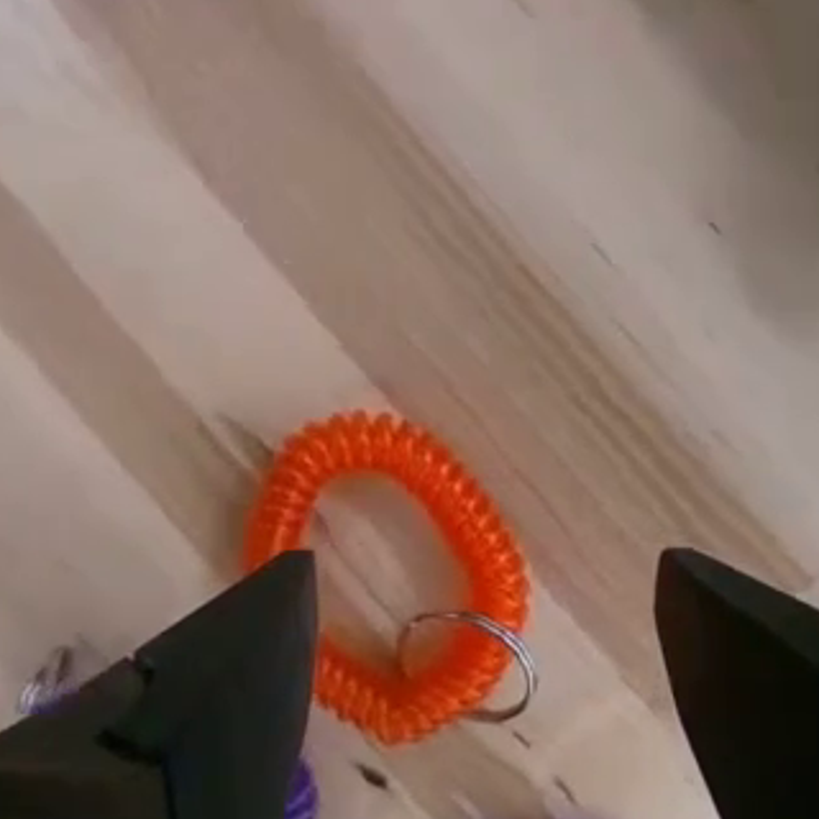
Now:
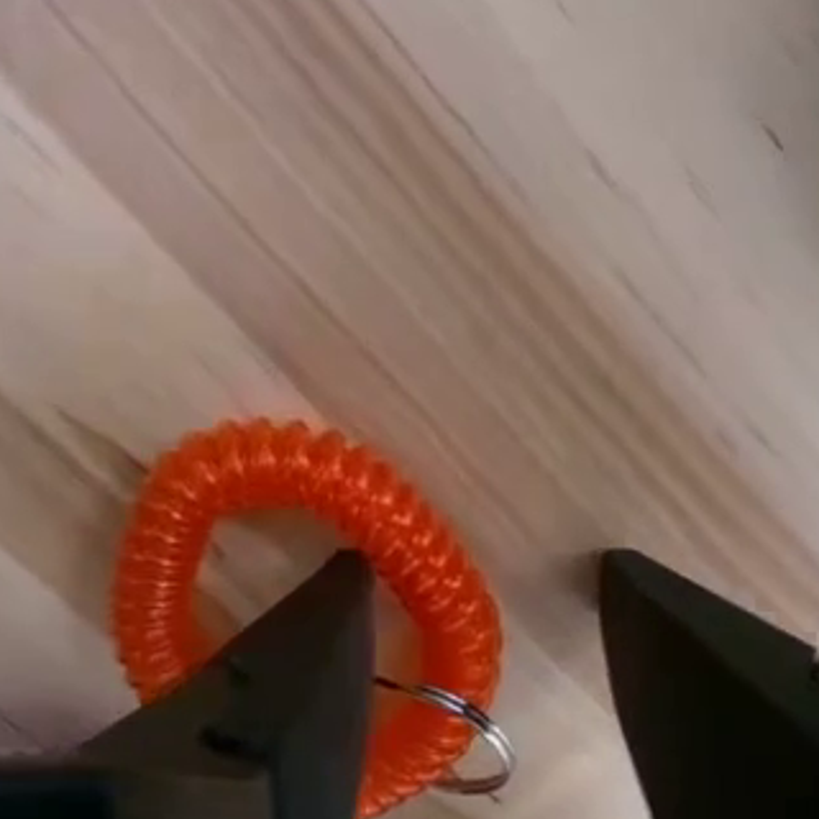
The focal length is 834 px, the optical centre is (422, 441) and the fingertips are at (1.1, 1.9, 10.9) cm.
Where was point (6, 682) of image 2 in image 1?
[153, 621]
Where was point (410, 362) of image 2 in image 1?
[467, 381]
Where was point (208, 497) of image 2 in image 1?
[316, 474]
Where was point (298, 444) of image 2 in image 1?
[384, 430]
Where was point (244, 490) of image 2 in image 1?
[343, 467]
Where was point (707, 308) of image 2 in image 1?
[680, 346]
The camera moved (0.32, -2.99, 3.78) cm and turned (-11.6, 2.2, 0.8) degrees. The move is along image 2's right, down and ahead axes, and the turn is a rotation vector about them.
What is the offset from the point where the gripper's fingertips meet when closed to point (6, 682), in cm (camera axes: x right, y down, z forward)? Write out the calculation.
Match in image 1: (153, 621)
Lens distortion: small
Corrected for the turn = (153, 621) rotated by (11.6, -2.2, -0.8) degrees = (125, 455)
Disparity in y = 455 - 682 = -227 px
Pixels from centre = 455 - 441 = 14 px
Depth = (focal length * move down - pixels from centre * move ahead) / disparity = (834 * (-2.99) - 14 * 3.78) / (-227) = (-2493.66 - 52.92) / (-227) = -2546.58 / (-227) = 11.2 cm
Right of the camera = (x - centre x) * depth / focal length = (6 - 422) * 11.2 / 834 = -5.6 cm
Down from the camera = (y - centre y) * depth / focal length = (682 - 441) * 11.2 / 834 = 3.2 cm
From the fingertips = (right, down, depth) - fingertips = (-5.6, 3.2, 11.2) - (1.1, 1.9, 10.9) = (-6.7, 1.3, 0.3) cm
Would the fingertips close on that exact spot? no
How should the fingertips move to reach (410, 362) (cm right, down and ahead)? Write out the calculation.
Match in image 1: (467, 381)
Lens distortion: small
Corrected for the turn = (467, 381) rotated by (11.6, -2.2, -0.8) degrees = (434, 206)
Disparity in y = 206 - 362 = -156 px
Pixels from centre = 206 - 441 = -235 px
Depth = (focal length * move down - pixels from centre * move ahead) / disparity = (834 * (-2.99) - (-235) * 3.78) / (-156) = (-2493.66 - (-888.3)) / (-156) = -1605.36 / (-156) = 10.3 cm
Right of the camera = (x - centre x) * depth / focal length = (410 - 422) * 10.3 / 834 = -0.1 cm
Down from the camera = (y - centre y) * depth / focal length = (362 - 441) * 10.3 / 834 = -1.0 cm
From the fingertips = (right, down, depth) - fingertips = (-0.1, -1.0, 10.3) - (1.1, 1.9, 10.9) = (-1.2, -2.9, -0.6) cm
Would the fingertips close on that exact spot? no
